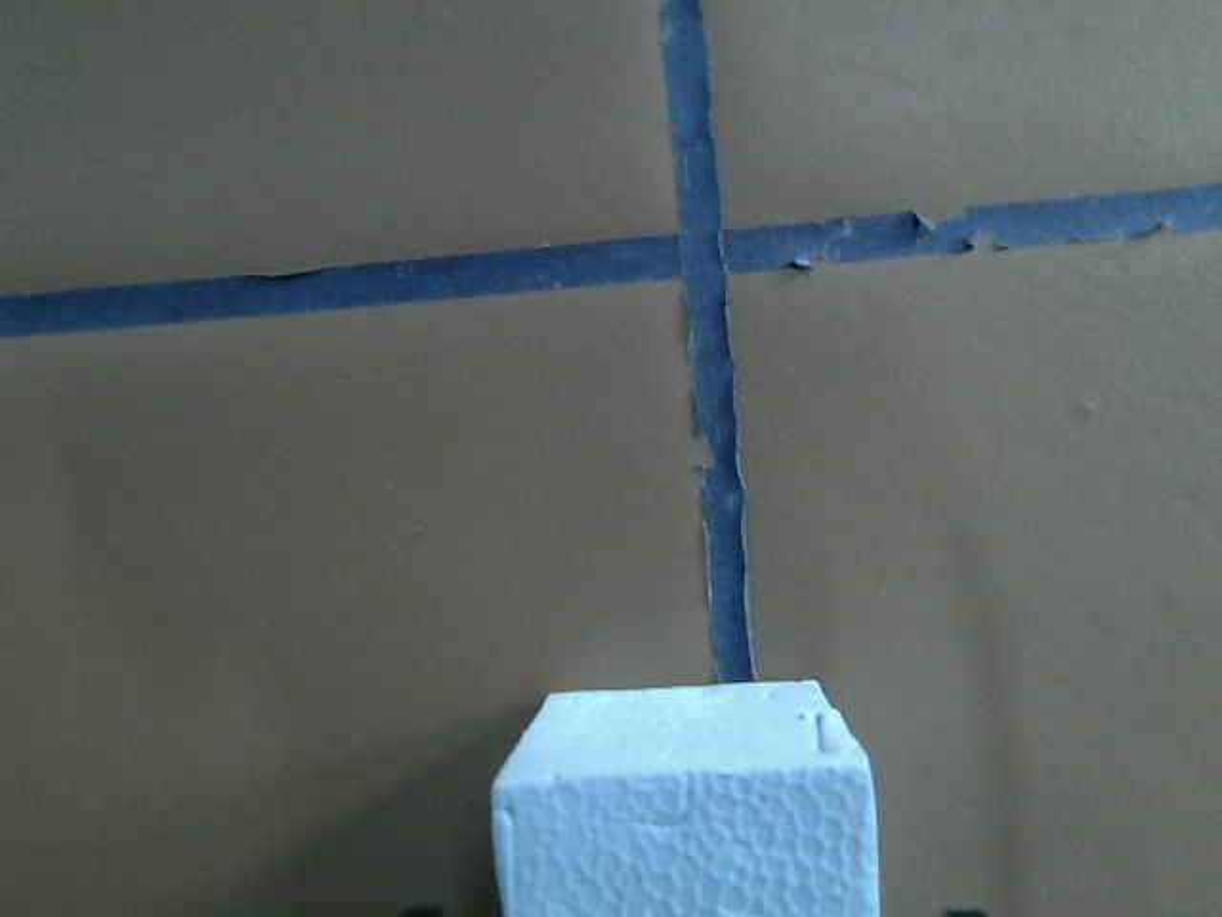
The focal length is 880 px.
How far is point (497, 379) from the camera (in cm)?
20.1
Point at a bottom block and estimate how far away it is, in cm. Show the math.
Pixel: (711, 801)
Edge pixels: (493, 799), (873, 799)
Size in pixels = 873 - 493 = 380 px
Physical size ≈ 5.9 cm
Depth = focal length * physical size / size in pixels = 880 * 5.9 / 380 = 13.7 cm
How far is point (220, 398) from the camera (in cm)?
20.5
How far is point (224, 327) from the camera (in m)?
0.206
